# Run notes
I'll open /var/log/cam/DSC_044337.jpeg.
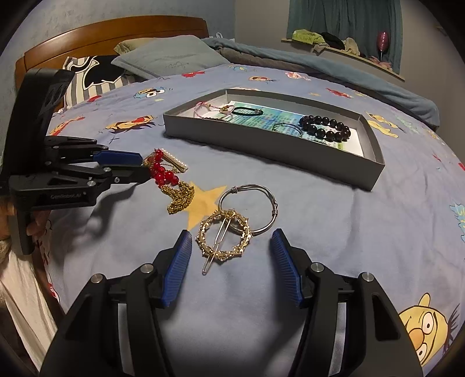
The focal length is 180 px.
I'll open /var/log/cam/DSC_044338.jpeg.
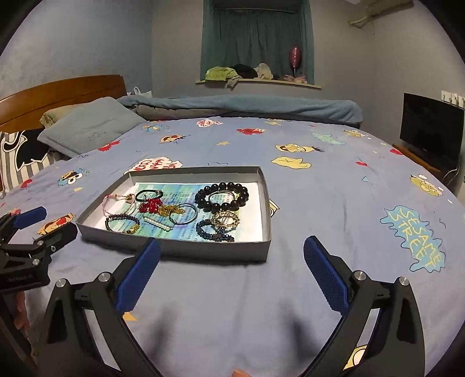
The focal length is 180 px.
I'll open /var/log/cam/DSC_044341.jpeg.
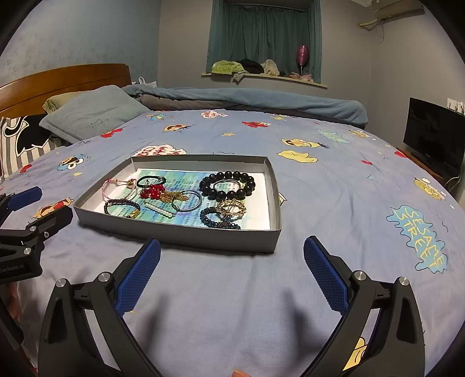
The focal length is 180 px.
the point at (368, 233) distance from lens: 18.4 cm
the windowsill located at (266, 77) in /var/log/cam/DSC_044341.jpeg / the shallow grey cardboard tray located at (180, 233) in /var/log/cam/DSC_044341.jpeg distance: 227.6 cm
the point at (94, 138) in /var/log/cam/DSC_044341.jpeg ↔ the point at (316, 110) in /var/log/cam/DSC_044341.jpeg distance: 121.7 cm
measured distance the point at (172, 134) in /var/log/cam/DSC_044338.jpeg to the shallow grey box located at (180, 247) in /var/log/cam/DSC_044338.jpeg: 68.3 cm
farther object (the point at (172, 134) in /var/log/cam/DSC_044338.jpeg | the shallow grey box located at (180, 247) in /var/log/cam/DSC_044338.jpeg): the point at (172, 134) in /var/log/cam/DSC_044338.jpeg
